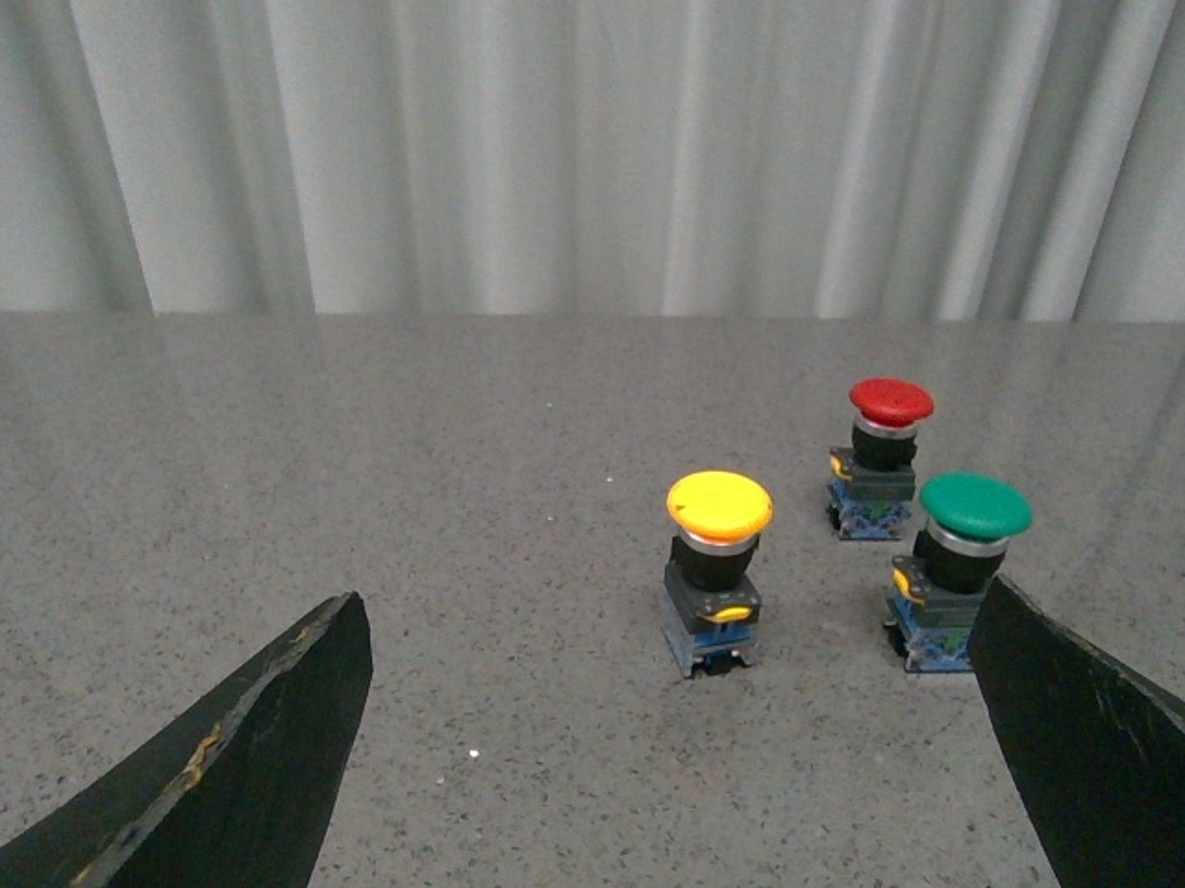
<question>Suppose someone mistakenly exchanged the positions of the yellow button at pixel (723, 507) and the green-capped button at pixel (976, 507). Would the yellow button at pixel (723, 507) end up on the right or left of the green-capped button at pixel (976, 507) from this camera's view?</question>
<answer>right</answer>
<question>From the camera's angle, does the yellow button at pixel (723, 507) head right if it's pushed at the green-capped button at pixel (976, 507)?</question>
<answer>yes</answer>
